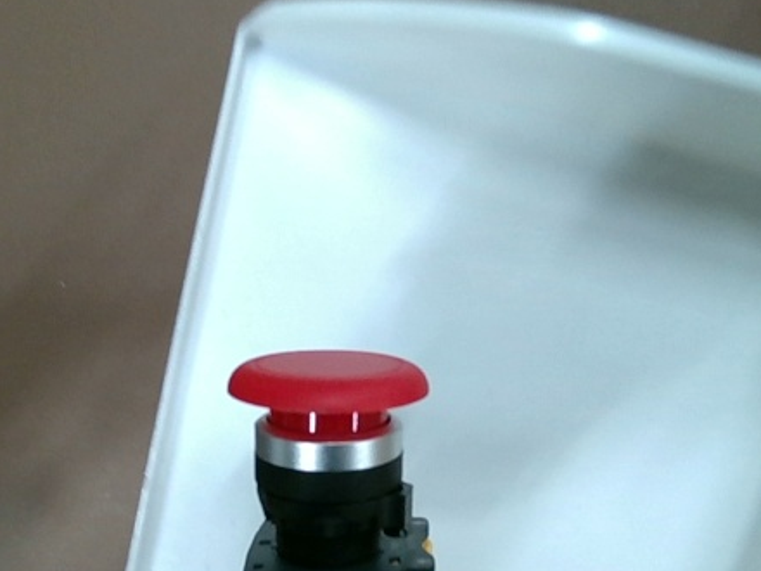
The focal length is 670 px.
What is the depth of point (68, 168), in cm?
33.3
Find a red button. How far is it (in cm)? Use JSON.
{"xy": [322, 395], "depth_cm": 12.7}
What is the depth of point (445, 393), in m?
0.201
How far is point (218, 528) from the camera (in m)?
0.203
